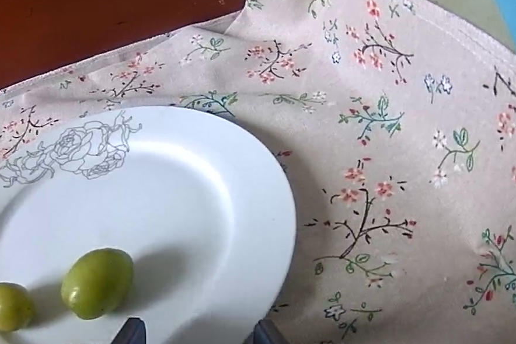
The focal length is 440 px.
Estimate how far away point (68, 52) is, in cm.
34.7
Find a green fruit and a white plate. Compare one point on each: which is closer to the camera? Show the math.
Green fruit: pixel (96, 286), depth ~ 18.2 cm
White plate: pixel (180, 188), depth ~ 24.5 cm
Depths: 18.2 < 24.5
Closer: green fruit
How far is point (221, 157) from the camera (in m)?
0.248
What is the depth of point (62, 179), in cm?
27.1
